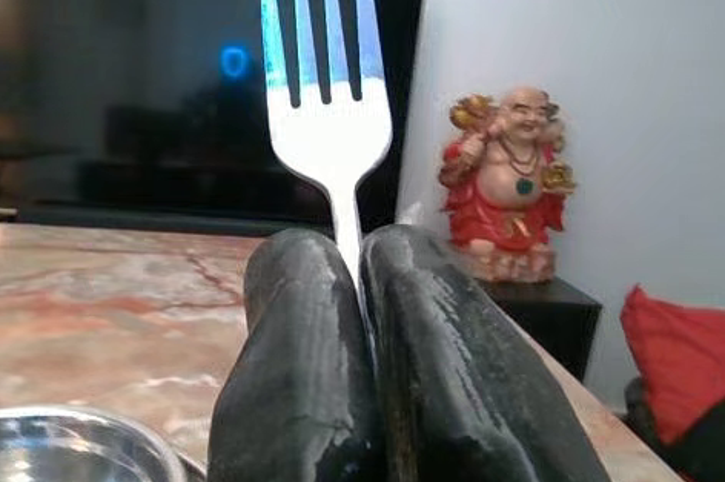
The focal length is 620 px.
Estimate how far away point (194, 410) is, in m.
0.443
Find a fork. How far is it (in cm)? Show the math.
Location: (332, 143)
Edges: (270, 114), (387, 102)
Apparent span = √((387 - 270)² + (114 - 102)²) = 118 px
Real span ≈ 2.3 cm
Distance from the camera = focal length · real span / apparent span = 620 · 2.3 / 118 = 12.1 cm
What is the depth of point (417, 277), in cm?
7.8
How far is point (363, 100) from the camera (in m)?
0.119
